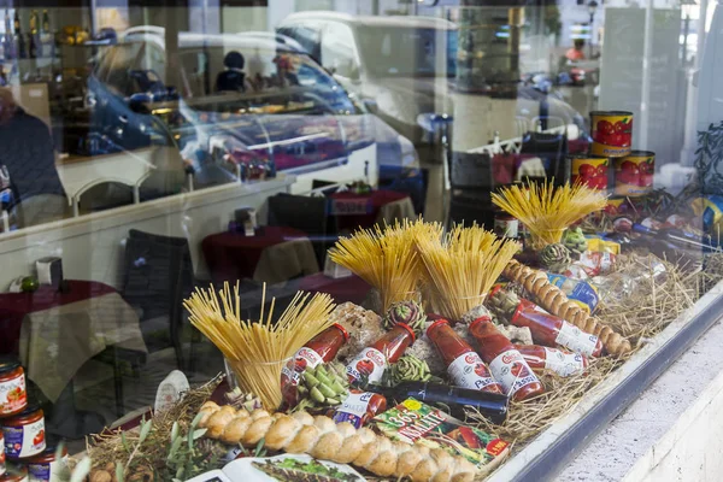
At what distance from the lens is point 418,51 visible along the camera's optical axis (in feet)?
31.8

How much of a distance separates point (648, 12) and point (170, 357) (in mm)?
2704

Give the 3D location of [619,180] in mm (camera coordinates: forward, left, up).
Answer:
(2791, -822, 193)

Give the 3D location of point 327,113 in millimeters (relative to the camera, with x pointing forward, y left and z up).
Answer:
(7945, 311, 1150)

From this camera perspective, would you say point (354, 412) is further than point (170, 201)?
No

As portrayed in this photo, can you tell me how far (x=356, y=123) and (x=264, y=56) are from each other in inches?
48.0

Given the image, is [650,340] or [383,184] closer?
[650,340]

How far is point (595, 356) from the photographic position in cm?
193

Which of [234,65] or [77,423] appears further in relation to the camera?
[234,65]

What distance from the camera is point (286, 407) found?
1507 mm

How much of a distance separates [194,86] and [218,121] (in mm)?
1315

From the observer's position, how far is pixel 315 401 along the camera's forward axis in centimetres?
151

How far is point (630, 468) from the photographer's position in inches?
67.7

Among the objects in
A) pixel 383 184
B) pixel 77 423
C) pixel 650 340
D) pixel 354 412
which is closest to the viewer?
pixel 354 412

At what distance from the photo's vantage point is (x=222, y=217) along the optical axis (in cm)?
579

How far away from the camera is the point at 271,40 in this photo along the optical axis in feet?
29.1

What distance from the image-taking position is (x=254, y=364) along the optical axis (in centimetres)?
150

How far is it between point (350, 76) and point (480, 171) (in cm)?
350

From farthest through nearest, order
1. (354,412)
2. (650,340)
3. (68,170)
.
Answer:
(68,170) > (650,340) > (354,412)

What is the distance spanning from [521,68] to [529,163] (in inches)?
159

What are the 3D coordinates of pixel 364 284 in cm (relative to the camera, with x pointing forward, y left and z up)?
(202, -1, -10)

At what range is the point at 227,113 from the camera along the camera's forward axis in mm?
7496

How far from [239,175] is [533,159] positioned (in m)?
2.03
